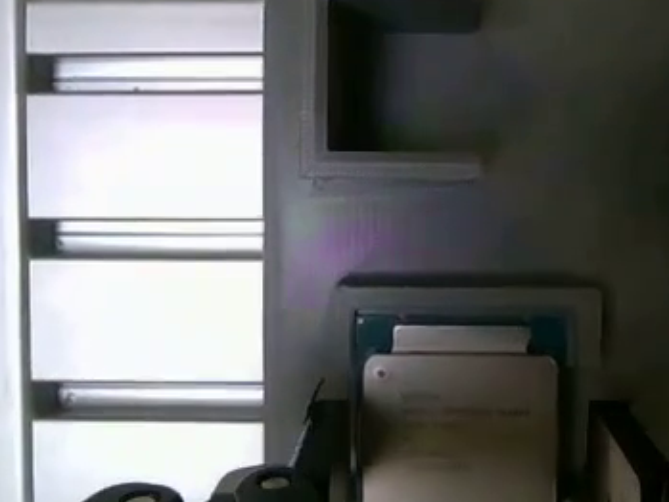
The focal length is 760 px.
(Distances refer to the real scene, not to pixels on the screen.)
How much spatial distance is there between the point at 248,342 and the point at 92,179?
0.054 metres

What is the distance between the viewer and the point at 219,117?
0.182 m

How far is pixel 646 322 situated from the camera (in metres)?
0.170

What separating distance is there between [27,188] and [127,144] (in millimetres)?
28

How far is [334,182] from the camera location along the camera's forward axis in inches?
6.83

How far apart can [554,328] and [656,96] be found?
5.8cm

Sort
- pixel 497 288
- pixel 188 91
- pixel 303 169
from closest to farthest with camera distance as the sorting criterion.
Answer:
1. pixel 303 169
2. pixel 497 288
3. pixel 188 91

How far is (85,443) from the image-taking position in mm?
196

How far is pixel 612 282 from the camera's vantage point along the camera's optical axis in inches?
6.67

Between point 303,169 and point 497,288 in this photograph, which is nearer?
point 303,169

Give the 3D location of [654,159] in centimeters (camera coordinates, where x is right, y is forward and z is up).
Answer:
(7.3, 16.5, 2.1)

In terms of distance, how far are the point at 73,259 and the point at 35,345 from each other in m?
0.023

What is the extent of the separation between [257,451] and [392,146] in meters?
0.080

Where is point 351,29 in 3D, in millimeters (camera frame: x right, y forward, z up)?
(4, 155, 46)

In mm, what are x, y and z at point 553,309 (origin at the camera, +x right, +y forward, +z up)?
(47, 160, -13)

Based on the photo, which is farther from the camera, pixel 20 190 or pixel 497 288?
pixel 20 190

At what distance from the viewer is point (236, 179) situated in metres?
0.183

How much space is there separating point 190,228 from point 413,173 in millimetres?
71

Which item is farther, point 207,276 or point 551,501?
point 207,276

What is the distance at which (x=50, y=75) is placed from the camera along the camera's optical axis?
0.188 meters

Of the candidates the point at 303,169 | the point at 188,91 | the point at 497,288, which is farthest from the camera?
the point at 188,91

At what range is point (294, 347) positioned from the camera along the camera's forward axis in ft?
0.587

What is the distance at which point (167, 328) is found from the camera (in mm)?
190
